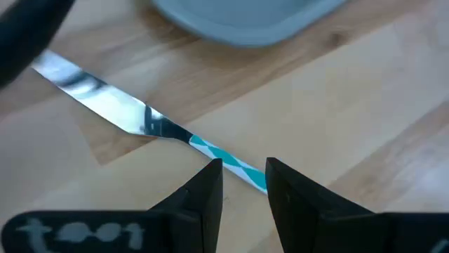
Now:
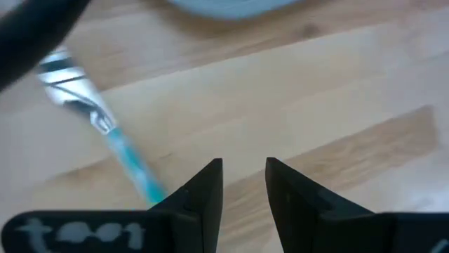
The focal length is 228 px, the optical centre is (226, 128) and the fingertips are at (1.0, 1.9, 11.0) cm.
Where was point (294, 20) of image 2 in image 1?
[319, 30]
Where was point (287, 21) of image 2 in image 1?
[314, 32]
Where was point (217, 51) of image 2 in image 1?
[250, 79]
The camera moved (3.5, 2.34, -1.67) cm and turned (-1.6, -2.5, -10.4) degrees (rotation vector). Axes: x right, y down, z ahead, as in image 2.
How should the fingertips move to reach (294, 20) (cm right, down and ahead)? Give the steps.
In image 1: (319, 30)
Lens distortion: small
Without the rotation = (319, 30) rotated by (1.6, 2.5, 10.4) degrees = (349, 40)
Parallax in x = 349 - 294 = 55 px
Pixels from centre = 349 - 226 = 123 px
Depth = (focal length * move right - pixels from centre * move ahead) / parallax = (228 * 3.5 - 123 * (-1.67)) / 55 = (798 - (-205.41)) / 55 = 1003.41 / 55 = 18.2 cm
Right of the camera: about 5.5 cm
Down from the camera: about -8.8 cm
Offset = (right, down, depth) - fingertips = (5.5, -8.8, 18.2) - (1.0, 1.9, 11.0) = (4.5, -10.7, 7.2) cm
Between the fingers? no
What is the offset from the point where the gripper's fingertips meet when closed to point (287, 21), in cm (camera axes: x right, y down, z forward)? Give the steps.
In image 1: (314, 32)
Lens distortion: small
Without the rotation = (314, 32) rotated by (1.6, 2.5, 10.4) degrees = (344, 41)
Parallax in x = 344 - 287 = 57 px
Pixels from centre = 344 - 226 = 118 px
Depth = (focal length * move right - pixels from centre * move ahead) / parallax = (228 * 3.5 - 118 * (-1.67)) / 57 = (798 - (-197.06)) / 57 = 995.06 / 57 = 17.5 cm
Right of the camera = (x - centre x) * depth / focal length = (287 - 226) * 17.5 / 228 = 4.7 cm
Down from the camera = (y - centre y) * depth / focal length = (21 - 128) * 17.5 / 228 = -8.2 cm
Offset = (right, down, depth) - fingertips = (4.7, -8.2, 17.5) - (1.0, 1.9, 11.0) = (3.7, -10.1, 6.5) cm
Between the fingers? no
